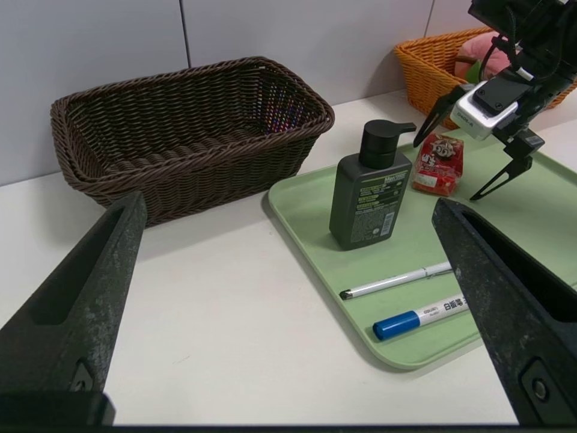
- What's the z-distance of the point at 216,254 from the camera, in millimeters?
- It's 413 mm away.
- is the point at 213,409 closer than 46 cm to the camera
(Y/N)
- Y.
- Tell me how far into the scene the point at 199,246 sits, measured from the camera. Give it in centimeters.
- 42 cm from the camera.
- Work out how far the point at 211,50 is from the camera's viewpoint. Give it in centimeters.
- That's 51 cm.
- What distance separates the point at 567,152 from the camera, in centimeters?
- Roughly 57 cm.
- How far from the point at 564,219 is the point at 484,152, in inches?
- Straight line: 6 in.
